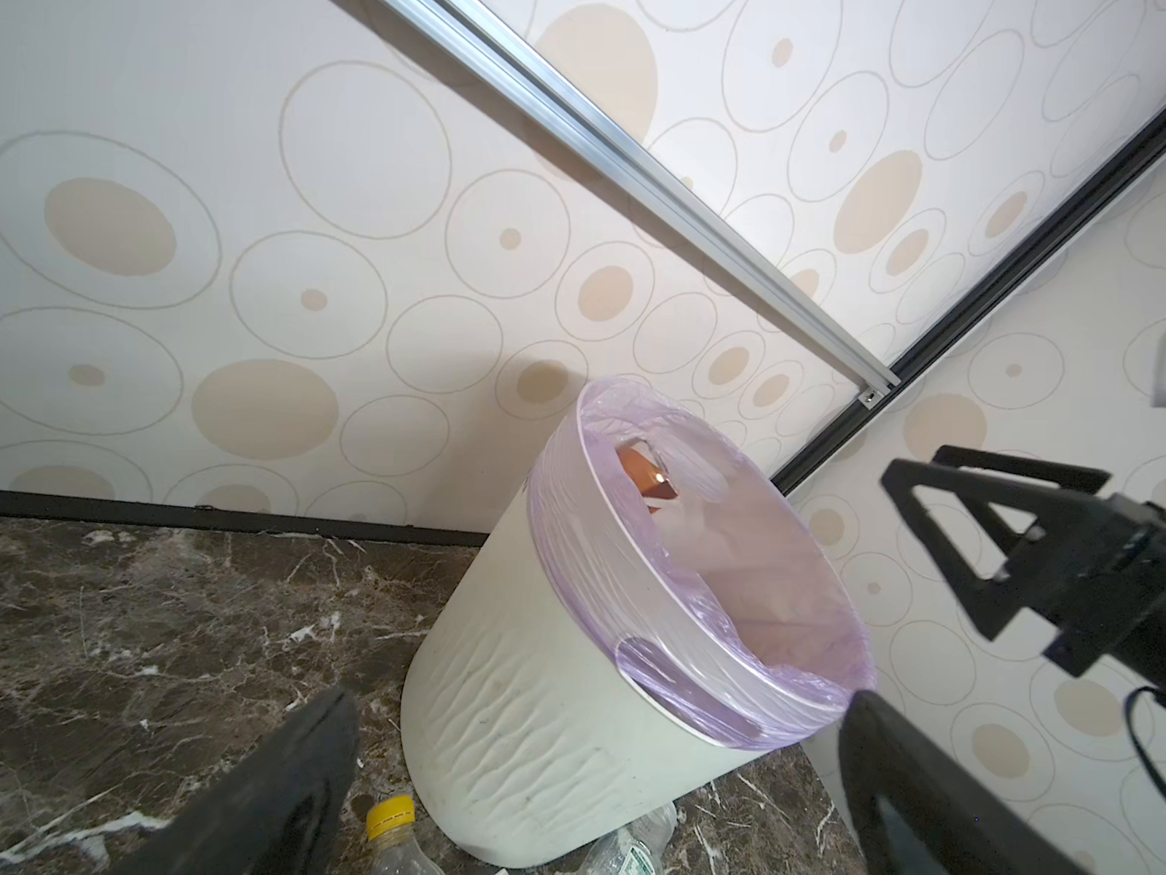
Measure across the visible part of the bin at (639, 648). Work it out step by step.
Physical size ≈ 36.9 cm
Opposite edges: (401, 728), (790, 508)
Size in the image = √((790 - 401)² + (728 - 508)²) = 447 px
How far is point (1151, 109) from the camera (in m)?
0.60
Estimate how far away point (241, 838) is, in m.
0.06
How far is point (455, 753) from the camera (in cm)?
34.6
